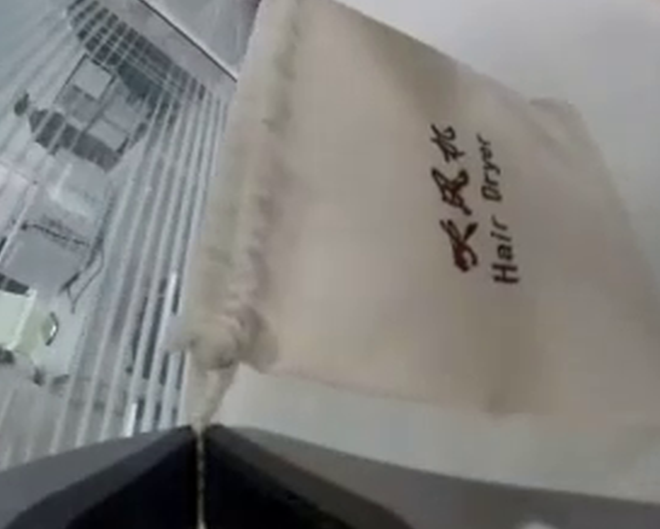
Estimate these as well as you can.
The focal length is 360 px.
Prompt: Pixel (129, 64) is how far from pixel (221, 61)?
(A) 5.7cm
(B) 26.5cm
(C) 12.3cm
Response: B

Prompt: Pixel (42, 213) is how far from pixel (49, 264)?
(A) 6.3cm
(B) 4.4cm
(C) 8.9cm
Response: A

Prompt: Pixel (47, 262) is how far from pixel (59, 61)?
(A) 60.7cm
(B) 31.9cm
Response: B

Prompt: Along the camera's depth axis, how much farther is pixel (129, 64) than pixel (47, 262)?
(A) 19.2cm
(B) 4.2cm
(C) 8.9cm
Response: A

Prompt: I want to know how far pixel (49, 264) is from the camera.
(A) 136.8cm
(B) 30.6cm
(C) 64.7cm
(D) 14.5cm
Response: B

